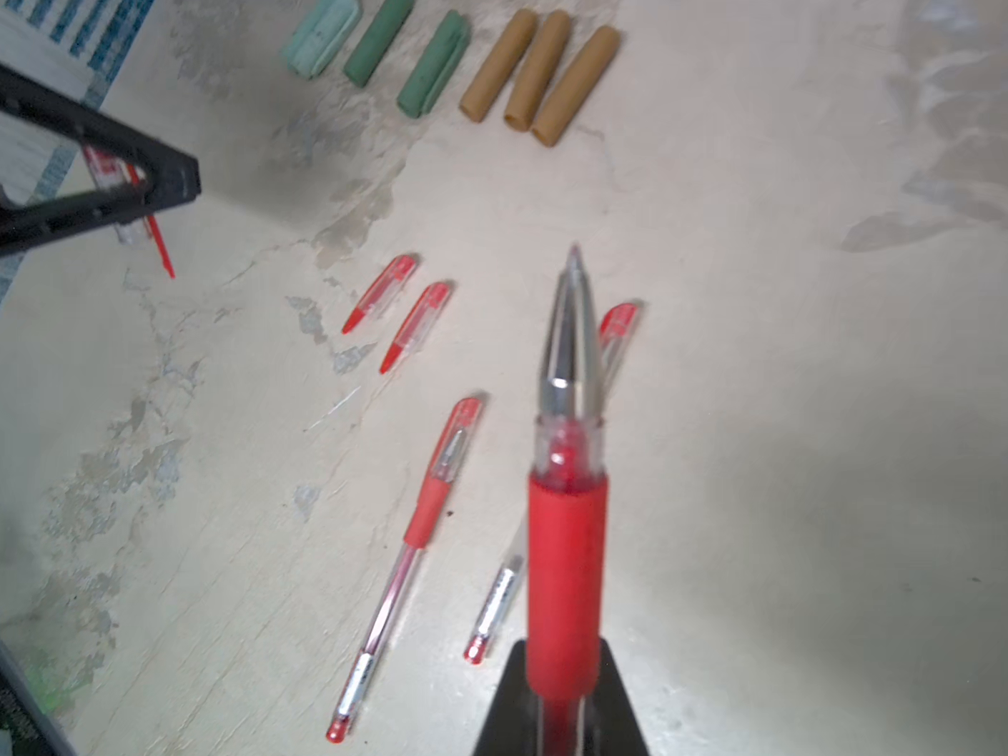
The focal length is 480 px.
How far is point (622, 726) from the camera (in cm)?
7.1
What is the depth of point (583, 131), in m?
0.235
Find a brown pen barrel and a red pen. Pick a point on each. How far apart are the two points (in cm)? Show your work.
Brown pen barrel: pixel (592, 60), depth ≈ 22.9 cm
Red pen: pixel (449, 453), depth ≈ 21.5 cm
Difference in the image plane ≈ 18.4 cm
Depth difference = 22.9 − 21.5 = 1.4 cm
Total distance = √(difference in the image plane² + depth difference²) = √(18.4² + 1.4²) = 18.5 cm
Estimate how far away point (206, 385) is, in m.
0.288
